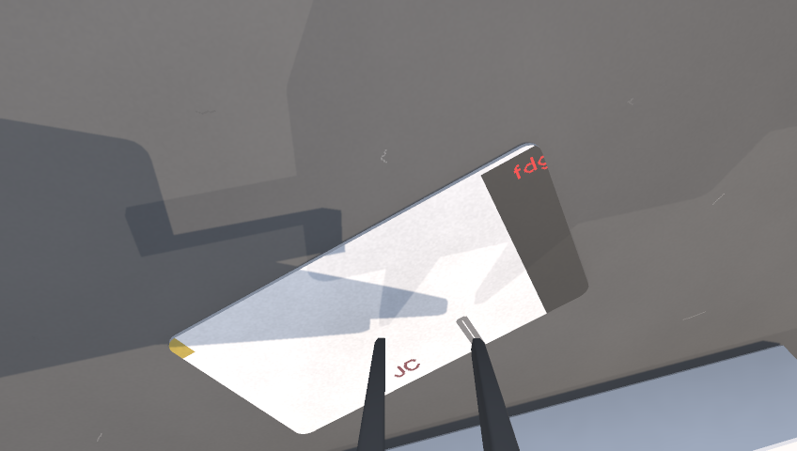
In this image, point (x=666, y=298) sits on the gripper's right.
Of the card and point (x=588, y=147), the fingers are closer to the card.
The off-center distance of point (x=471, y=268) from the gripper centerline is 10 mm to the right.
